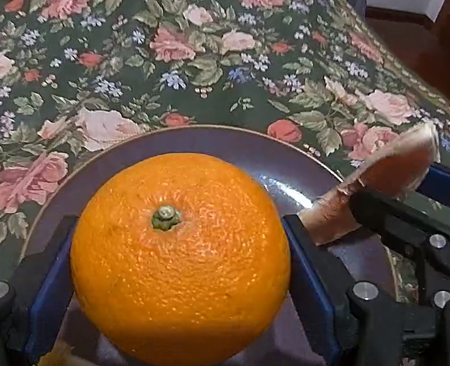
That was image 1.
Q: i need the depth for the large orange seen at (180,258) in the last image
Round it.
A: Maybe 9cm.
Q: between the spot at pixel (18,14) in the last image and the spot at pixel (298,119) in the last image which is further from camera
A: The spot at pixel (18,14) in the last image is further.
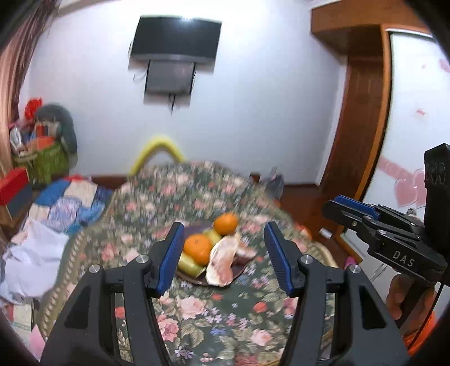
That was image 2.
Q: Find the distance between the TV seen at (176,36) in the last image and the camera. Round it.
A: 101cm, roughly.
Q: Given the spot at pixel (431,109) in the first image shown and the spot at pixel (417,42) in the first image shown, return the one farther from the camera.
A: The spot at pixel (417,42) in the first image shown is the farther one.
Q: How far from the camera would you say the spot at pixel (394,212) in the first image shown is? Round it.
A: Looks like 13cm.
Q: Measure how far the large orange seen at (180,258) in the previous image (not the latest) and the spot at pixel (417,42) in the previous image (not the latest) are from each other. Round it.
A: About 218cm, straight-line.
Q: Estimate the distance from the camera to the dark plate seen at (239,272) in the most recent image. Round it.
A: Its depth is about 34cm.
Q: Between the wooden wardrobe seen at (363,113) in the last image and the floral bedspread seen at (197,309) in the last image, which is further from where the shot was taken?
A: The wooden wardrobe, I'd say.
